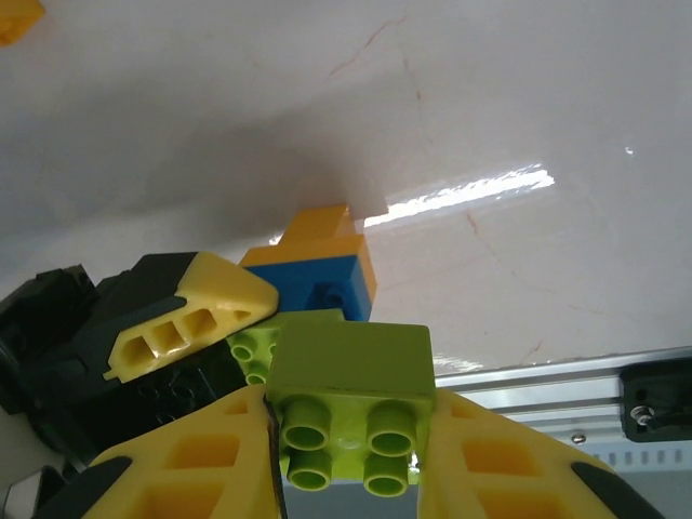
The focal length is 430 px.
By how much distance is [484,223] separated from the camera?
23.9 cm

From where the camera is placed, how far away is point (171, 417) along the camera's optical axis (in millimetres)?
167

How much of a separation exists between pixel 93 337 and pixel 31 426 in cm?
4.5

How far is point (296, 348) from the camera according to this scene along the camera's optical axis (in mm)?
84

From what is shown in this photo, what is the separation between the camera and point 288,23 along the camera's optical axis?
0.651 ft

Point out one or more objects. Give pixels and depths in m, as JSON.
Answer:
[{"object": "green brick", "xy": [346, 373], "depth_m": 0.080}]

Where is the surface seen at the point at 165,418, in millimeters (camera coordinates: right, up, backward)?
(-71, -64, -169)

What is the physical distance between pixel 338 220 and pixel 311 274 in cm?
5.3

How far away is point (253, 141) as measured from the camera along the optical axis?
23.3cm

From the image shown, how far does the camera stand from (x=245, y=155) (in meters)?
0.24

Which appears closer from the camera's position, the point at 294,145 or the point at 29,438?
the point at 29,438

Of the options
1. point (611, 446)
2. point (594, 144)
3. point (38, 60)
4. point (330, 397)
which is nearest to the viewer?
point (330, 397)

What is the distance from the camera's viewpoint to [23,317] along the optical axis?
0.16 meters

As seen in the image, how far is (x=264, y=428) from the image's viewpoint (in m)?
0.07

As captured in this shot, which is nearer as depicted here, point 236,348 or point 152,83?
point 236,348

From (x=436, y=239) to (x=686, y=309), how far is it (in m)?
0.15

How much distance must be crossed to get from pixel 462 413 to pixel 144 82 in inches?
9.04

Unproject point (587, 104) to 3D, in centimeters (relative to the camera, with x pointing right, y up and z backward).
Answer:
(11.4, 7.3, -19.7)
